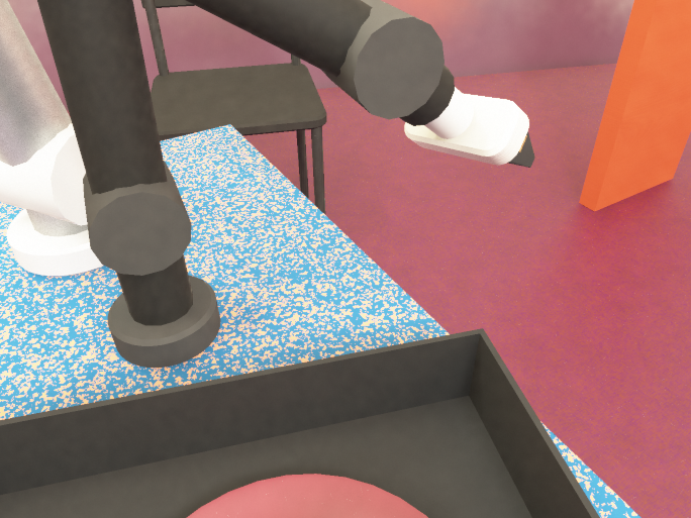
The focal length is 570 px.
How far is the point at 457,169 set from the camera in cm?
208.9

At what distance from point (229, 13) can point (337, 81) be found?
96 millimetres

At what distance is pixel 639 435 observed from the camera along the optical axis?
118.1cm

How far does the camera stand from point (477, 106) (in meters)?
0.505

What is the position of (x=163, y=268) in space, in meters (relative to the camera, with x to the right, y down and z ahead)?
(-0.144, 0.007, 0.448)

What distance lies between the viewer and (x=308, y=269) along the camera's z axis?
610 mm

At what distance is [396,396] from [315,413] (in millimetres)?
65

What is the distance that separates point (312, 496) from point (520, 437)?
147 millimetres

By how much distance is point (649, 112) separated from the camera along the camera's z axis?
1.704 meters

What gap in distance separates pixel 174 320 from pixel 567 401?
1022mm

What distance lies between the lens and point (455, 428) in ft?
1.460

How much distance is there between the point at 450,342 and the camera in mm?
424

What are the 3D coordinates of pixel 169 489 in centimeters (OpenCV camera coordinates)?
(-12.6, 16.5, 40.8)

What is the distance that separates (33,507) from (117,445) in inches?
2.73

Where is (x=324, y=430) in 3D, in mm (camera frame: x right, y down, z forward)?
(-16, 134, 445)

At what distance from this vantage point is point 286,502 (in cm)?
38.6

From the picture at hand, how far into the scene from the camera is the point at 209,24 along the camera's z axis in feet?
8.107
